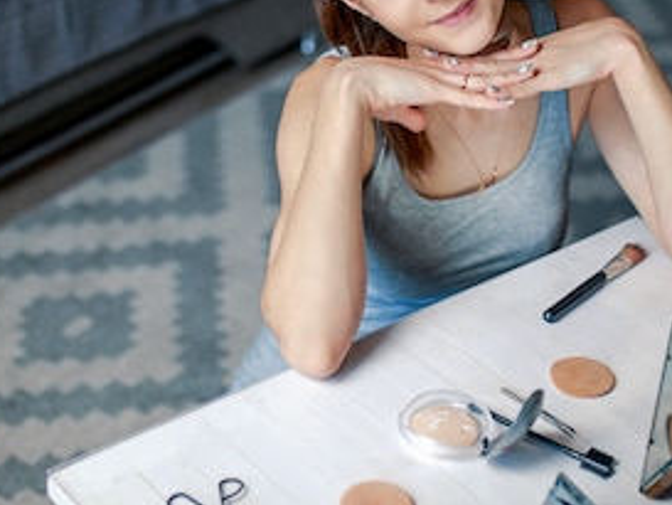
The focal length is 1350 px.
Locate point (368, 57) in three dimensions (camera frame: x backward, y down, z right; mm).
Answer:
(-1168, -167, 28)

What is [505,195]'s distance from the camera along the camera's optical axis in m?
1.34

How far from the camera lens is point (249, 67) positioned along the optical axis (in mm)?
2699

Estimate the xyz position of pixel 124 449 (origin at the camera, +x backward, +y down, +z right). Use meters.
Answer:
(-1.05, 0.15, -0.16)

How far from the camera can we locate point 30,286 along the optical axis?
2109 mm

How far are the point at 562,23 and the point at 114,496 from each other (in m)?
0.68

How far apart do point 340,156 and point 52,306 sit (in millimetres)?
1017

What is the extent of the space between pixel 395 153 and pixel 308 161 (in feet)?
0.36

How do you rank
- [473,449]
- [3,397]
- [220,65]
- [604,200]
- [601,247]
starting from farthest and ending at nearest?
[220,65] > [604,200] > [3,397] > [601,247] > [473,449]

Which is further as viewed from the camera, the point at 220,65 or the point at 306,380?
the point at 220,65

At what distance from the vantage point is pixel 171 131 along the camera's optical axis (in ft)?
8.27

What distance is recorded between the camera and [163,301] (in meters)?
2.08

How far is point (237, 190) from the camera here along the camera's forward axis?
2.34m

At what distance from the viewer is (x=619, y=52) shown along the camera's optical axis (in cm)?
120

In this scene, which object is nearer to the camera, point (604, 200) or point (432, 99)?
point (432, 99)

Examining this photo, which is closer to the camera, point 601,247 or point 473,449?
point 473,449

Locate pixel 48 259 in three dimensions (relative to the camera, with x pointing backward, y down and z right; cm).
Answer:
(-217, 1, -46)

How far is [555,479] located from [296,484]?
0.20 m

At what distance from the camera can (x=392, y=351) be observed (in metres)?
1.16

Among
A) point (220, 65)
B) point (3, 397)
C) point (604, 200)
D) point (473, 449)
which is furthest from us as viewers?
point (220, 65)

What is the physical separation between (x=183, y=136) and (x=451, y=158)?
4.08 ft

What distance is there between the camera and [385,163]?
1.26 metres

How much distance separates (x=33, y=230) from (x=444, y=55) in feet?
3.99
